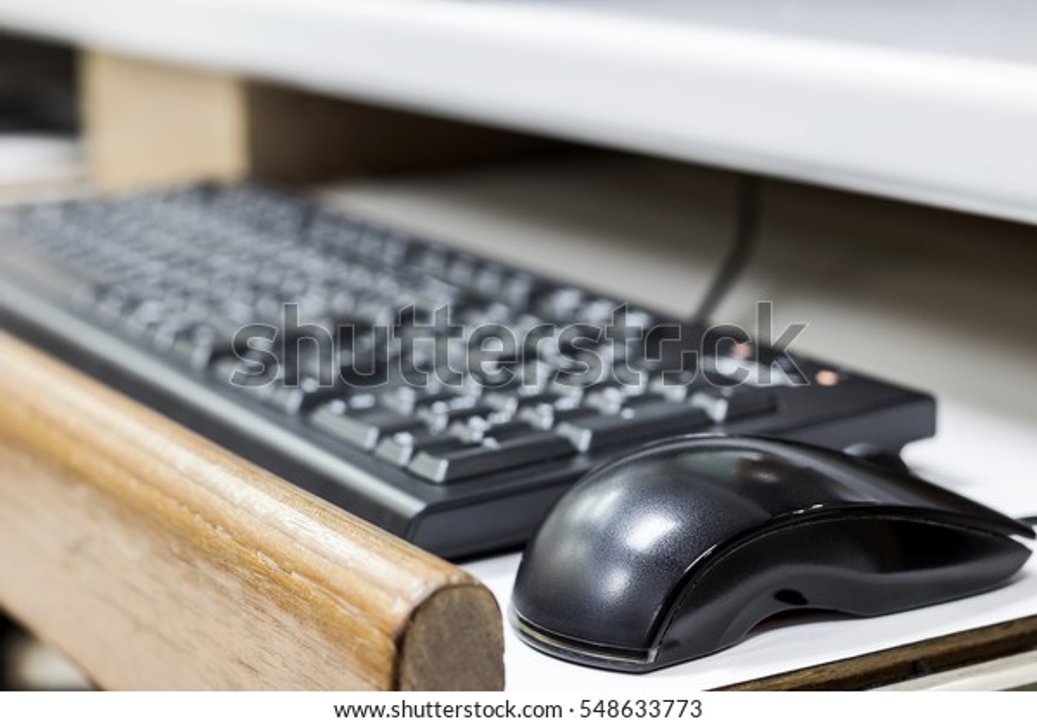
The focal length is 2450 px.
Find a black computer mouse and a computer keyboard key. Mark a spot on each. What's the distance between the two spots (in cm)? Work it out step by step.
Black computer mouse: at (744, 550), depth ≈ 48.3 cm
Computer keyboard key: at (488, 457), depth ≈ 54.4 cm
Offset in the image plane ≈ 5.4 cm
Depth offset = 54.4 − 48.3 = 6.1 cm
Distance = √(offset in the image plane² + depth offset²) = √(5.4² + 6.1²) = 8.1 cm
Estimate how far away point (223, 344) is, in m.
0.643
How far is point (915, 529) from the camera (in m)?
0.505
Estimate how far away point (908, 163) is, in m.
0.624
